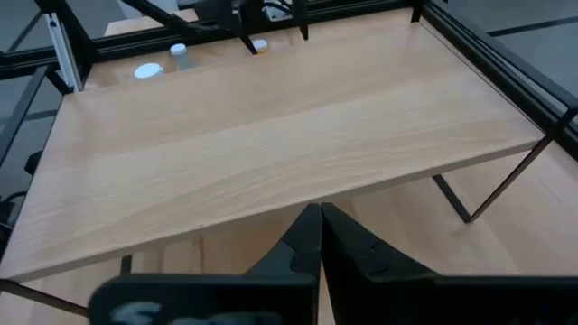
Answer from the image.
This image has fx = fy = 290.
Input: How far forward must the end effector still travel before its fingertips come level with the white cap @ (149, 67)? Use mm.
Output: 363mm
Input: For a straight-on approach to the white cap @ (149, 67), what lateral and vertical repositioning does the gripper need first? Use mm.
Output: 222mm left and 38mm up
